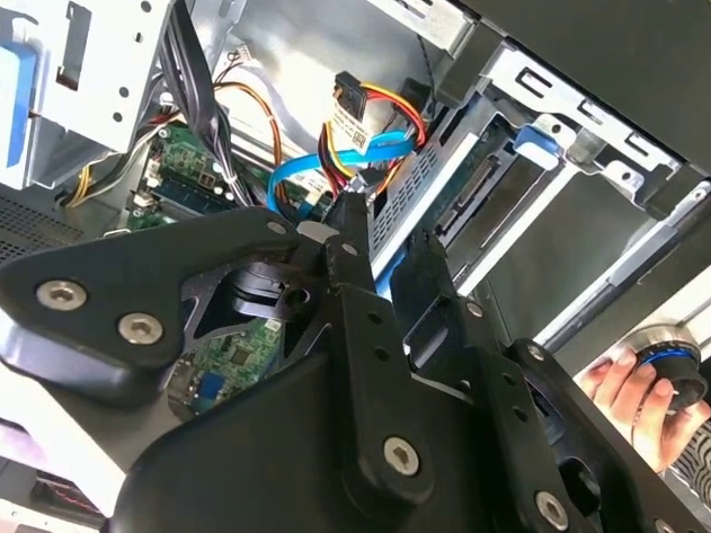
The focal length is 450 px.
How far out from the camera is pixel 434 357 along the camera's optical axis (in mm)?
120

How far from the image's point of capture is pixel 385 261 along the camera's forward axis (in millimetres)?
209

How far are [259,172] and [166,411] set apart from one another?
0.28 metres

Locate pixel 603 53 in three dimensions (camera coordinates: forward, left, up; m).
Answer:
(0.134, -0.075, 0.065)

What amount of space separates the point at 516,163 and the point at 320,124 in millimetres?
180

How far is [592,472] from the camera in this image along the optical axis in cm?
9.1

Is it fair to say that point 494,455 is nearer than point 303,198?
Yes

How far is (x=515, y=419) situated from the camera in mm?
82

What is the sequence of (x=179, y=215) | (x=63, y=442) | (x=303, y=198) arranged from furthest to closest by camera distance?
1. (x=179, y=215)
2. (x=303, y=198)
3. (x=63, y=442)

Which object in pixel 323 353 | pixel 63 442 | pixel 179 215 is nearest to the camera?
pixel 63 442

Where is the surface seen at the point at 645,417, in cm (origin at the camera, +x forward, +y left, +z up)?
(38.5, -25.1, -13.1)

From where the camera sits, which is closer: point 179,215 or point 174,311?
point 174,311

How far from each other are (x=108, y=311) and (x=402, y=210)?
0.16 m

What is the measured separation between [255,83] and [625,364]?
1.304 feet

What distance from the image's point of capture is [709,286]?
0.39 meters

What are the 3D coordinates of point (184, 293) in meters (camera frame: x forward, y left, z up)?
(0.082, 0.031, -0.005)

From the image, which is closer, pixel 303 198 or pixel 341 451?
pixel 341 451

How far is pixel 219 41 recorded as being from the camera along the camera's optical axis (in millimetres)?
237

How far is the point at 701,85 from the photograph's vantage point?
0.14 meters

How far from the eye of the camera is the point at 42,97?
158 millimetres

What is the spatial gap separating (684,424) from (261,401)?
48.8 cm

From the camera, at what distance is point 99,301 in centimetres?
6.7

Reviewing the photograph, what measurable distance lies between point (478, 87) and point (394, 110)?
10.4cm
